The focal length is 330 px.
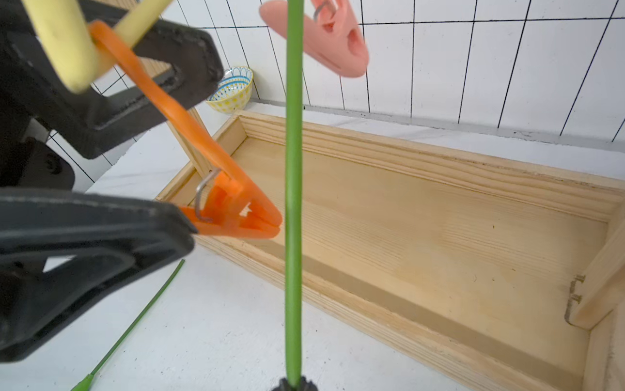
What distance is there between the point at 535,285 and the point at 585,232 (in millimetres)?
85

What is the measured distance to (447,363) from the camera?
0.291 metres

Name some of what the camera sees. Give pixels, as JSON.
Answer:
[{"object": "orange clip", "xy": [229, 209]}]

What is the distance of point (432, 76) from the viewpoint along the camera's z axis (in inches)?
20.75

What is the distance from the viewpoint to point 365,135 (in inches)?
19.22

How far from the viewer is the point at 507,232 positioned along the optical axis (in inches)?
15.42

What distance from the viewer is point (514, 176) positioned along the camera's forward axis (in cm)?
39.5

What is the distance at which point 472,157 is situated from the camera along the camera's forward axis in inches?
16.39

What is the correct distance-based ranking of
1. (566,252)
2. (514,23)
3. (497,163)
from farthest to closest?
(514,23)
(497,163)
(566,252)

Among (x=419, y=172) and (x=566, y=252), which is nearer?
(x=566, y=252)

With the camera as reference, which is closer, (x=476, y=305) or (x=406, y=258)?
(x=476, y=305)

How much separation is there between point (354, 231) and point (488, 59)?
288mm

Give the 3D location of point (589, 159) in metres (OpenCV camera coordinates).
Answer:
(0.357, -0.041, 0.448)

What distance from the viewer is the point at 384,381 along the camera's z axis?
32.3cm

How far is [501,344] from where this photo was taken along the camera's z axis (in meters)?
0.319

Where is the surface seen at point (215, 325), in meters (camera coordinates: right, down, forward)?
(-0.125, 0.155, 0.399)

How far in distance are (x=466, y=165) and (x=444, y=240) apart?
0.092m

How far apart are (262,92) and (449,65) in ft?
1.262
